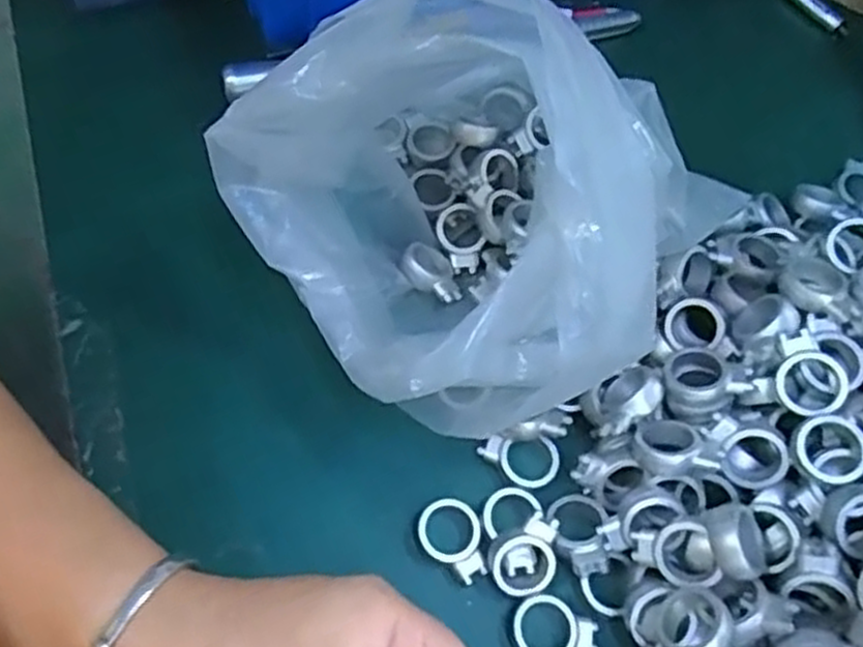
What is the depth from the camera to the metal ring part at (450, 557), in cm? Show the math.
Edge pixels: (462, 500), (463, 583)
True span parallel to the image plane ~ 3.4 cm
Apparent span = sqrt((463 - 462)**2 + (583 - 500)**2) = 83 px
Focal length ~ 800 px
Distance from the camera = focal length * true span / apparent span = 800 * 3.4 / 83 = 32.8 cm
